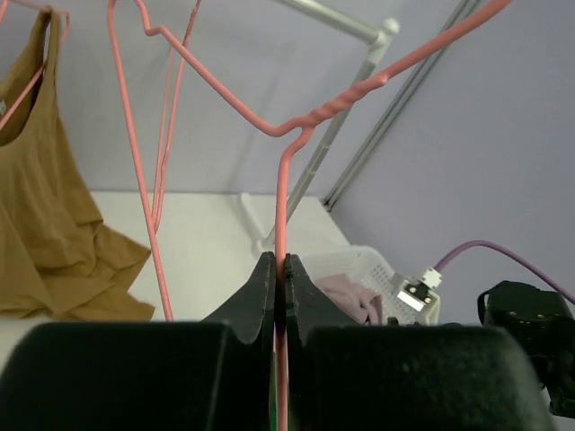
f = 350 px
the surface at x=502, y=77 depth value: 76.4 centimeters
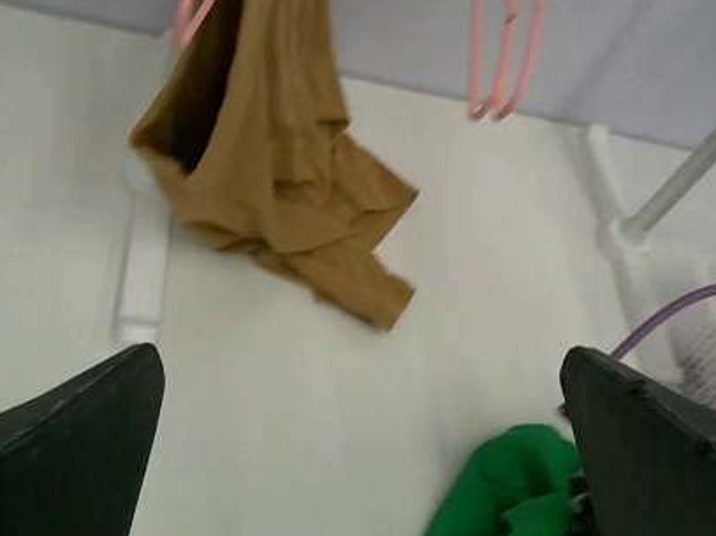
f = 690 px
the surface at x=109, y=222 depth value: 58.8 centimeters
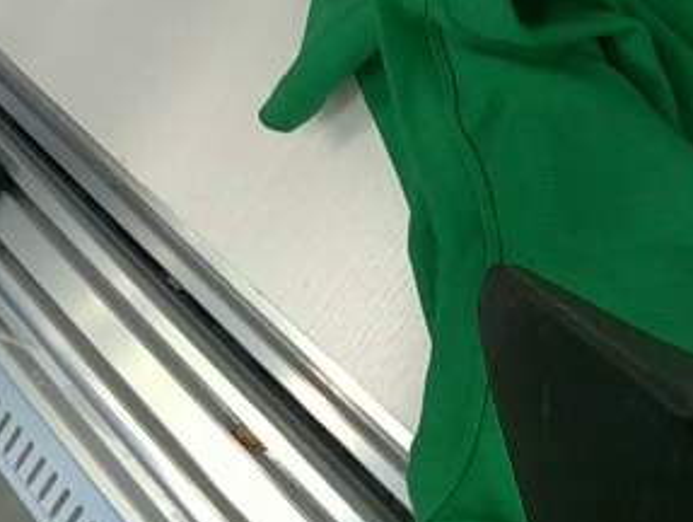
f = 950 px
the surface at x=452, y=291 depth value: 36.1 centimeters
